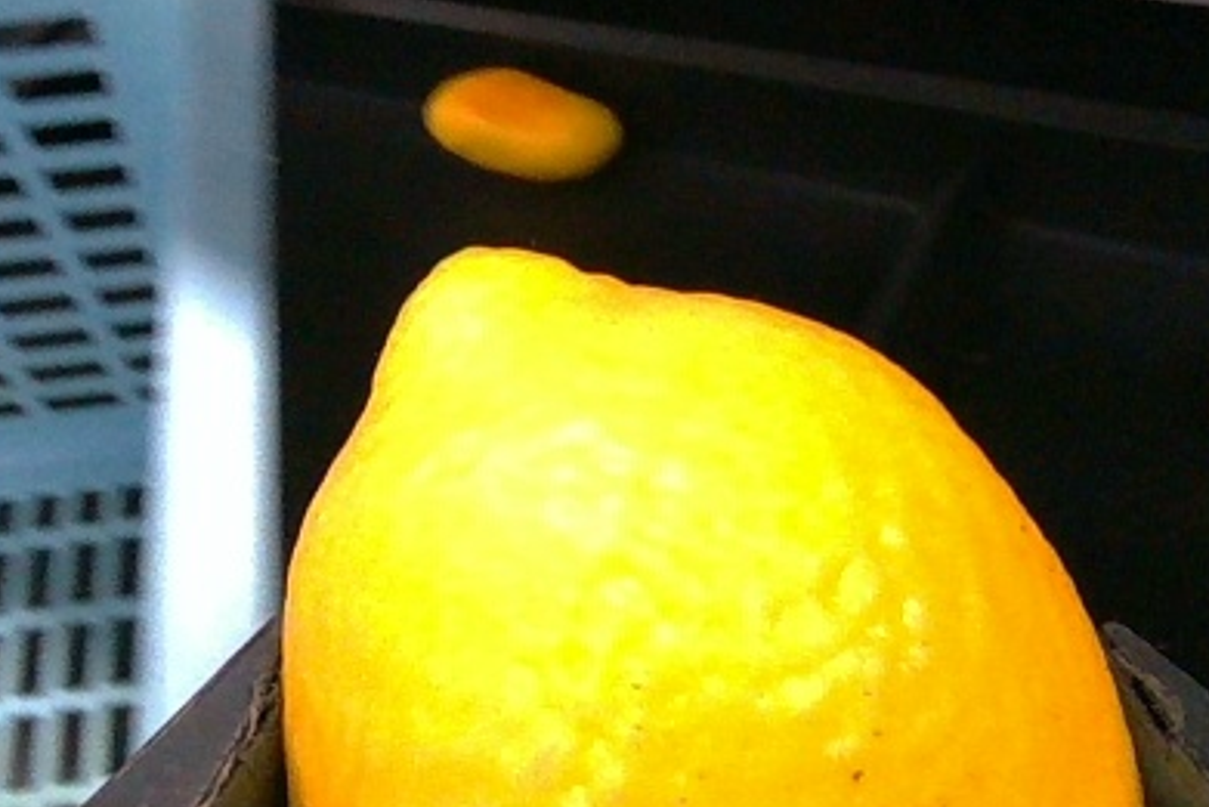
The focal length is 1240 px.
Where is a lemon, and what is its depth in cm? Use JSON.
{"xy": [706, 715], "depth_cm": 7.0}
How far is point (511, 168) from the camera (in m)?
0.75
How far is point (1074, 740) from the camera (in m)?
0.08
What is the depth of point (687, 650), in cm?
7.1
